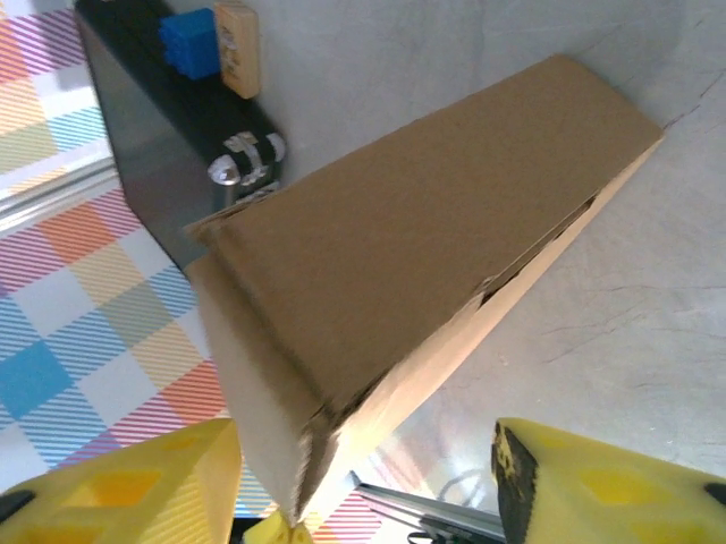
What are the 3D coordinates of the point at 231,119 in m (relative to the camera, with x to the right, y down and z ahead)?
(-0.094, -0.115, 0.332)

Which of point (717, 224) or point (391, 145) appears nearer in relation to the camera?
point (391, 145)

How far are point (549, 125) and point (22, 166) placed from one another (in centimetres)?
77.5

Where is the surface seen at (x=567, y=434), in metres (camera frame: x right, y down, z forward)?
(0.038, 0.029, 0.081)

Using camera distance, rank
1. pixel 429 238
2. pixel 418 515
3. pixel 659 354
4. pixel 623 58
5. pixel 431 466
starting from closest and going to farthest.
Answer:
pixel 429 238 < pixel 623 58 < pixel 659 354 < pixel 431 466 < pixel 418 515

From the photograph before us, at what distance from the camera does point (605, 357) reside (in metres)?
0.240

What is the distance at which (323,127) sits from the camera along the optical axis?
30.9 cm

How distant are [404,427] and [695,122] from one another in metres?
0.408

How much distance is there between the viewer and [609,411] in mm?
259

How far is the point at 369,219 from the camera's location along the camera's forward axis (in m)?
0.114

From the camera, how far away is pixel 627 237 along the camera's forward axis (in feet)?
0.641

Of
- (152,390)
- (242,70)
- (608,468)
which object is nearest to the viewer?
(608,468)

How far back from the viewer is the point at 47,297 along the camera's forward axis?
709 millimetres

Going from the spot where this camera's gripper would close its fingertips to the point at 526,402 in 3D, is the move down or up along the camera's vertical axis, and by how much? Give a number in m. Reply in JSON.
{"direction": "down", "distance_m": 0.056}

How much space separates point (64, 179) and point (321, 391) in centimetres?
84.0

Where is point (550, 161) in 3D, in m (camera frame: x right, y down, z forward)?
(0.060, -0.035, 0.138)

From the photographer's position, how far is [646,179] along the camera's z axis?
17.7cm

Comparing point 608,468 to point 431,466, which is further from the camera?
point 431,466

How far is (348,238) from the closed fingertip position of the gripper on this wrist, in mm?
47

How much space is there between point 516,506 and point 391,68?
221 millimetres

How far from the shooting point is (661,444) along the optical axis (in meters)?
0.244

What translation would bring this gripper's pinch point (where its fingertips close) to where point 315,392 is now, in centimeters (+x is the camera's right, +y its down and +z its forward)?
(-1.0, -1.1, -0.2)

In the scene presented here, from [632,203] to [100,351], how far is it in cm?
76.5

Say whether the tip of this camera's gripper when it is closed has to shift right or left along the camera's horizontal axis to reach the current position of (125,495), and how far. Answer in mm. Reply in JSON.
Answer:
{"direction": "left", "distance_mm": 38}

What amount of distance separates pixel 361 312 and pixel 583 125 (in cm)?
10.9

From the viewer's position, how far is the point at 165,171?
0.392 m
